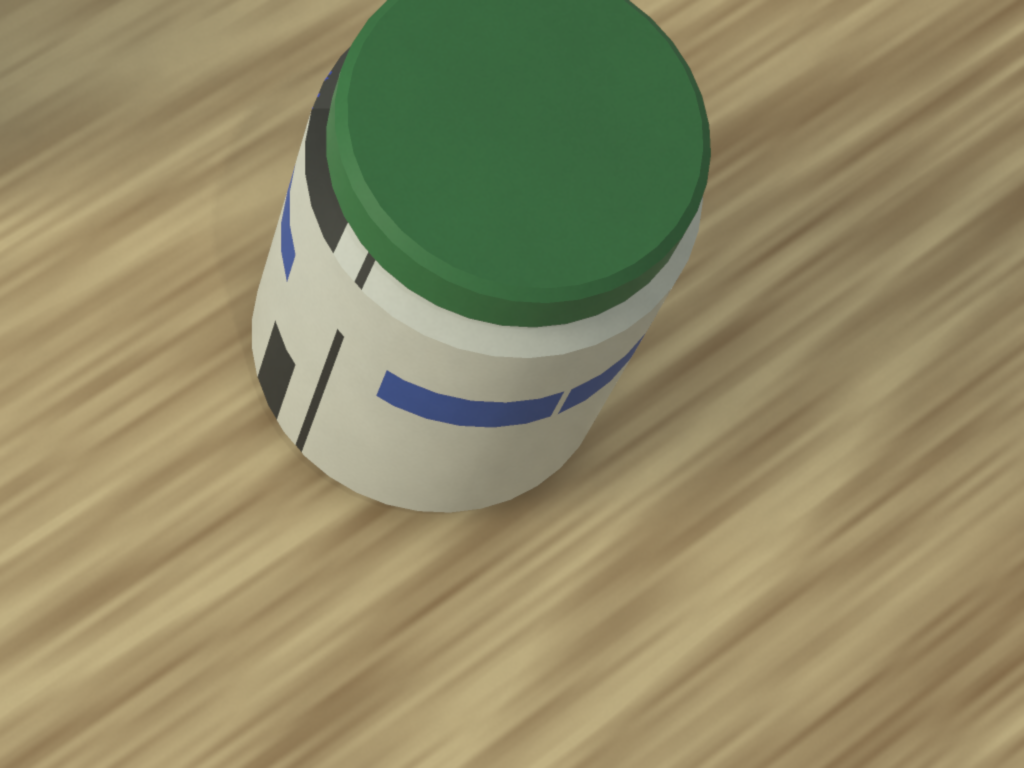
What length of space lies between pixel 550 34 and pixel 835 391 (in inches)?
5.48

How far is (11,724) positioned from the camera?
0.628 meters

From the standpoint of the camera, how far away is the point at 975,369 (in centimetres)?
70.0

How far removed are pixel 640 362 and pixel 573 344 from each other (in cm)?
10.2

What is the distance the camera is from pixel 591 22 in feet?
1.933

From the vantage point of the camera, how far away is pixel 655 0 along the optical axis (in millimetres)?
721

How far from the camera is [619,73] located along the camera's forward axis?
586mm

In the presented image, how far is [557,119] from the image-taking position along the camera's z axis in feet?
1.903

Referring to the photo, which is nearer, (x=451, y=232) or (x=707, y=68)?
(x=451, y=232)

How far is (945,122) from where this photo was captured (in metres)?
0.723

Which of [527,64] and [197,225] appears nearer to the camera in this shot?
[527,64]

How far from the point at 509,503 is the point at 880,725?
0.090m

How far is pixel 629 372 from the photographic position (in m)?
0.684

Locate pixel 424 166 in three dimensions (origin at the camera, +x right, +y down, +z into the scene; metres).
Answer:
(-0.016, -0.039, 0.571)

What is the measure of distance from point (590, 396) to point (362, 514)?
65 millimetres

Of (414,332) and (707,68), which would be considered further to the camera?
(707,68)

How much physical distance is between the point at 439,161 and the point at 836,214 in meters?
0.161

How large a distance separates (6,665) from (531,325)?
0.444ft

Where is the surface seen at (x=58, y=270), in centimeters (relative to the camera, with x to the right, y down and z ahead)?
(-9.5, -2.4, 66.7)

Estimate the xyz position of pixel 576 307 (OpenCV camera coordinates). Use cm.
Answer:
(1.2, -1.4, 57.3)

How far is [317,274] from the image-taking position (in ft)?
1.955
